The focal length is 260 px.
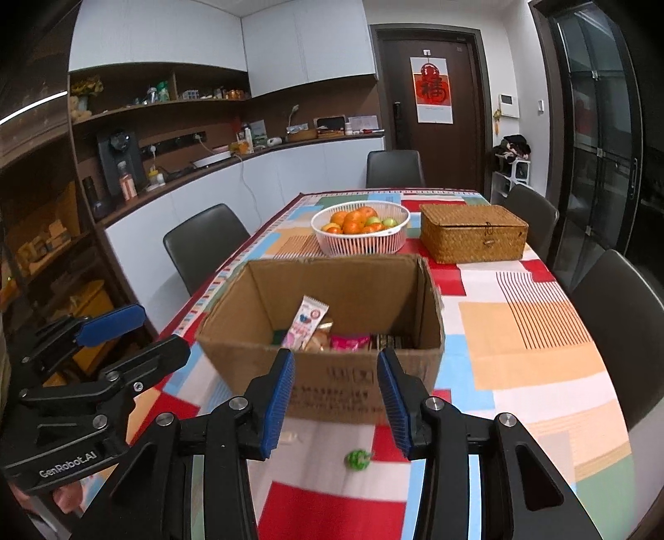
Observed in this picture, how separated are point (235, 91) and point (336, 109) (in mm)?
901

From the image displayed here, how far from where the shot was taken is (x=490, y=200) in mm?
1989

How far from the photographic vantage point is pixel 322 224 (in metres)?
0.70

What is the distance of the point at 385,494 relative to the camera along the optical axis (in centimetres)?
20.2

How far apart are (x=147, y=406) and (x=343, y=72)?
211.6cm

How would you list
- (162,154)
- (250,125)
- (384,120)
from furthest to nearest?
(250,125)
(384,120)
(162,154)

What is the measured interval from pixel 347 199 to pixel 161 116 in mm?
1405

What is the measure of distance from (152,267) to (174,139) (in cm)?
104.4

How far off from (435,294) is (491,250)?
40.4cm

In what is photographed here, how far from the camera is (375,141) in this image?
1710mm

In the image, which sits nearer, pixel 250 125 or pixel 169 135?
pixel 169 135

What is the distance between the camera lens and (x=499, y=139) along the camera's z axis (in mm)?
1642

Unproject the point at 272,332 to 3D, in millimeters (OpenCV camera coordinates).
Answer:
(-102, 74, 404)

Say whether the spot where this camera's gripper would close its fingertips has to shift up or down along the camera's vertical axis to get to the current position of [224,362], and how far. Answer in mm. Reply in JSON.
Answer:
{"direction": "down", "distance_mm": 41}

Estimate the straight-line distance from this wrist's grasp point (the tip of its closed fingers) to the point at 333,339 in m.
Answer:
0.25

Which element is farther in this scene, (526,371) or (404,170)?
(404,170)

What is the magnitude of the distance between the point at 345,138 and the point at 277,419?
80.35 inches

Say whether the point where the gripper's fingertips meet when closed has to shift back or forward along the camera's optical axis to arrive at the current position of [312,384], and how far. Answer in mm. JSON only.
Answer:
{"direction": "forward", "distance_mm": 97}

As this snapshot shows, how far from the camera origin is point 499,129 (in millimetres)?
1591

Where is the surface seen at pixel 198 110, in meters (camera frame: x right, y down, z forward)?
(-1.060, -1.359, 1.426)

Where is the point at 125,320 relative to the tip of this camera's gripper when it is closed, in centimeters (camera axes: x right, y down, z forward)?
(-14.9, -1.3, 0.4)

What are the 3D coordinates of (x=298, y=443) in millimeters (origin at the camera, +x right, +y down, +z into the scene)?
(-46, 191, 266)

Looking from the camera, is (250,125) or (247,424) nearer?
(247,424)

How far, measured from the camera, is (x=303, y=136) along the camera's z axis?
6.132ft

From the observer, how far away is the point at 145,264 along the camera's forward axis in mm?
867

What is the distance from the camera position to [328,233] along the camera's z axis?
593mm

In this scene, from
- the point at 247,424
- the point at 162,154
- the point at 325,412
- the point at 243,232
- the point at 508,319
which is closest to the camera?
the point at 247,424
